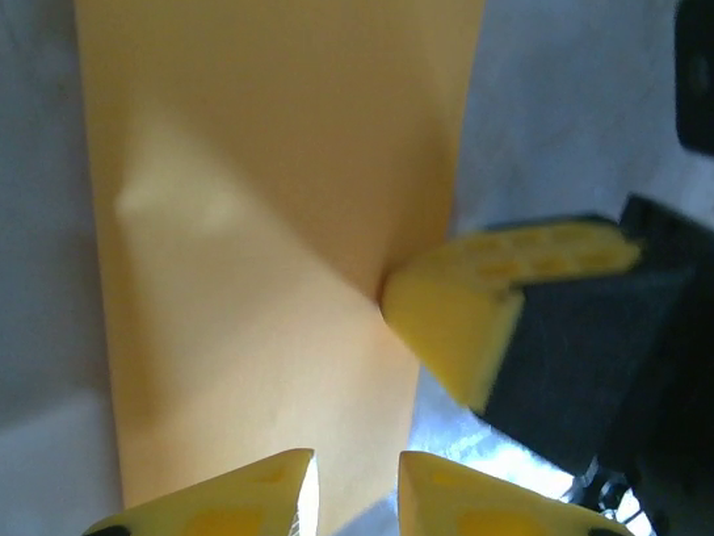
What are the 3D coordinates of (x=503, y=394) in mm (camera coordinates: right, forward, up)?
(35, 121, -30)

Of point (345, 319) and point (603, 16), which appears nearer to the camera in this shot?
point (345, 319)

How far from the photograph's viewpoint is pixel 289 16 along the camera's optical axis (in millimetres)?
100

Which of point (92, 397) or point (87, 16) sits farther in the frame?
point (92, 397)

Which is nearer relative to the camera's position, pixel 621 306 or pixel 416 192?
pixel 621 306

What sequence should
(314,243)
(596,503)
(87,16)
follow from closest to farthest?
(87,16) < (314,243) < (596,503)

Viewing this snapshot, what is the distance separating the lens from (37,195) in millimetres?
82

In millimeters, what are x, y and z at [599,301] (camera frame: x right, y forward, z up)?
(52, 111, -7)

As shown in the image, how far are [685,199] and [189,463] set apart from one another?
284mm

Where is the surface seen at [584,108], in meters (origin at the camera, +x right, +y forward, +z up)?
(0.079, 0.181, 0.055)

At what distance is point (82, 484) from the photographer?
10.5 cm

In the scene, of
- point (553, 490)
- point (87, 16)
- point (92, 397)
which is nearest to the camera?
point (87, 16)

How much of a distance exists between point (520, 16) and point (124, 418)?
14.1cm

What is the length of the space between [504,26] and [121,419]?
0.14m

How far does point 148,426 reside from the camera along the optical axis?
0.11 metres

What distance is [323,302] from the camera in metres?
0.13

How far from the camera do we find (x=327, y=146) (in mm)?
116

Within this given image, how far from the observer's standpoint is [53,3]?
0.07 m

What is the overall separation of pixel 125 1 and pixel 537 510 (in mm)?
97

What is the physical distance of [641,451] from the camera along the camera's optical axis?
0.431ft

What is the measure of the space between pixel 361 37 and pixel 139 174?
55 mm

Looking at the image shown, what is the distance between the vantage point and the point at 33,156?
80mm

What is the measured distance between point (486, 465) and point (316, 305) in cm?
15.1
